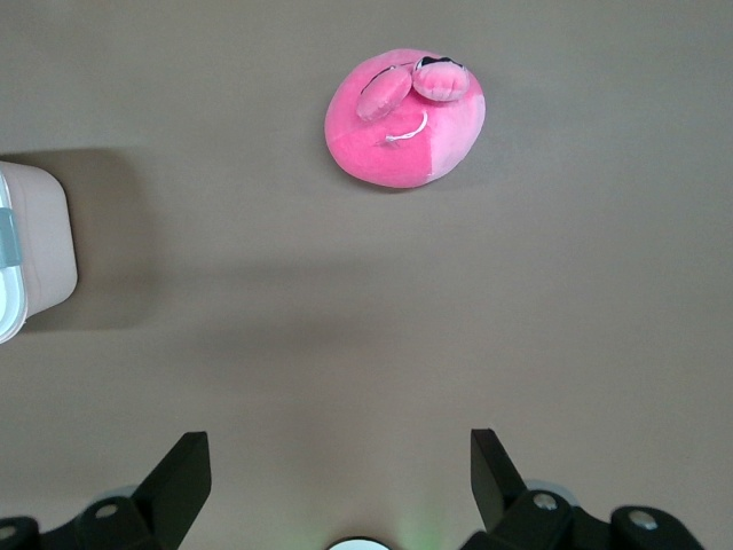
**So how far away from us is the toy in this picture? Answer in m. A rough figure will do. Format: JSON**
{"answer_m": 0.45}

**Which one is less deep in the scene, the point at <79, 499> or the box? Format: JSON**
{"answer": "box"}

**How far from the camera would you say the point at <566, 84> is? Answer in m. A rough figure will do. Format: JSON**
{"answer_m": 0.57}

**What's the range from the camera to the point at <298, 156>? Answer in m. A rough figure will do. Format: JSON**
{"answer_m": 0.61}

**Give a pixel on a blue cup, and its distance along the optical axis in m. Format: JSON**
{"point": null, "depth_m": null}

